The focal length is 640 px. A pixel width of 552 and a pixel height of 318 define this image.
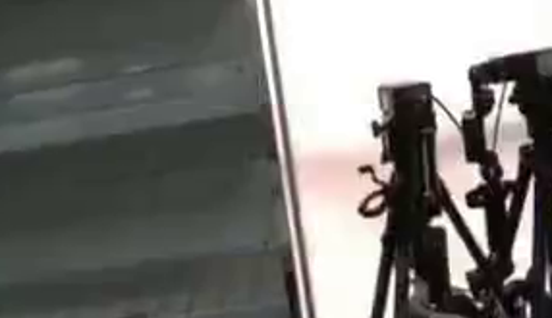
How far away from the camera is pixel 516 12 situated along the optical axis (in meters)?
1.58

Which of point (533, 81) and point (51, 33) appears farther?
point (51, 33)

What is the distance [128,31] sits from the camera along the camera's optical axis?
1.44 m

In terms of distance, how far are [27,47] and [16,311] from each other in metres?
0.59

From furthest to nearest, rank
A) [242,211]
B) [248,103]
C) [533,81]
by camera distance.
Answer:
1. [242,211]
2. [533,81]
3. [248,103]

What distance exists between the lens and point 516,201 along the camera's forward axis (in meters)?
1.20

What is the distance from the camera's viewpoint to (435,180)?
1.06m

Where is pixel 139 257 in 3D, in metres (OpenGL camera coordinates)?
(-0.310, -0.224, -1.439)

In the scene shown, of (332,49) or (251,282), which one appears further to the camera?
(332,49)

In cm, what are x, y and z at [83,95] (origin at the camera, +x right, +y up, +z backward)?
(-43.3, 14.2, -144.1)

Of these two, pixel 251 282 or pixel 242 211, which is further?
pixel 242 211

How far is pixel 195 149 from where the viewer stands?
4.638ft

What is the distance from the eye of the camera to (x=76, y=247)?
1441mm

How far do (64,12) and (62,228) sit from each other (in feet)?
1.59

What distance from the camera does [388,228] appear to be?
1300mm

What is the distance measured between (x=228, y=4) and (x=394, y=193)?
1.860ft

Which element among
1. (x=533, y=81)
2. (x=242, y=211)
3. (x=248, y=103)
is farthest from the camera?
(x=242, y=211)

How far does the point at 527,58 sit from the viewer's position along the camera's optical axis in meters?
1.18

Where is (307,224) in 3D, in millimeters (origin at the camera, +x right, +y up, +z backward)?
(76, -159, -1539)

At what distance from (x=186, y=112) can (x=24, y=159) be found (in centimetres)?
56.4

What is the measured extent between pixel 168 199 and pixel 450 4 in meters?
0.82

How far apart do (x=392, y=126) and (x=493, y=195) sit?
221mm

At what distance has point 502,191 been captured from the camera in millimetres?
1163
